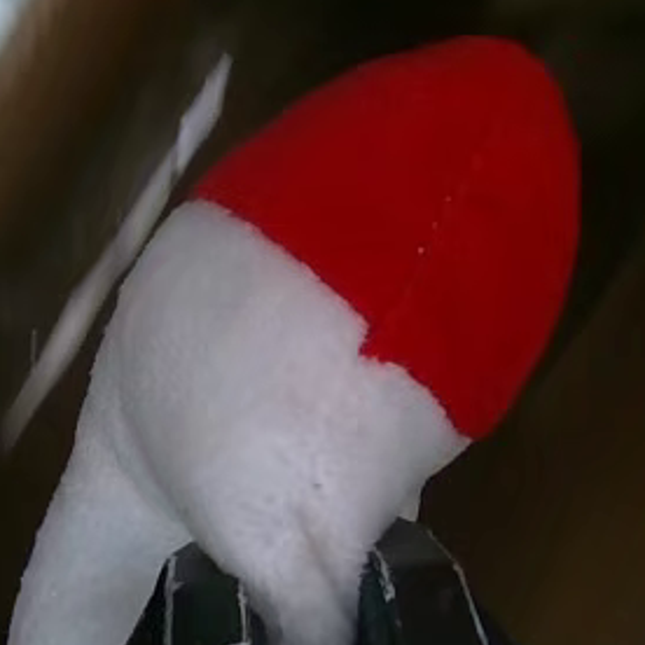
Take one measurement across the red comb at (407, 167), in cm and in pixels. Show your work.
Actual size ≈ 3.3 cm
Endpoints: (322, 89), (561, 309)
Apparent size = √((561 - 322)² + (309 - 89)²) = 325 px
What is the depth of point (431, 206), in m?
0.08
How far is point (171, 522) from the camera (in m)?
0.09
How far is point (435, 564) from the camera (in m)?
0.08
